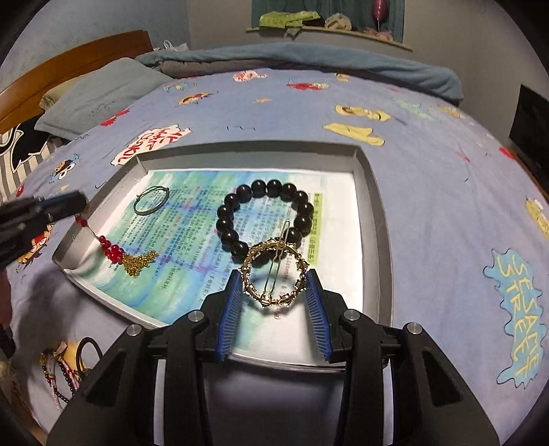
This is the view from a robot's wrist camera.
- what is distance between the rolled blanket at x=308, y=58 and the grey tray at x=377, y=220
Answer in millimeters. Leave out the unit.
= 1007
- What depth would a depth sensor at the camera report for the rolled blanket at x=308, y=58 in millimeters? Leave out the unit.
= 759
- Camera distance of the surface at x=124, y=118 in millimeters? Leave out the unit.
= 488
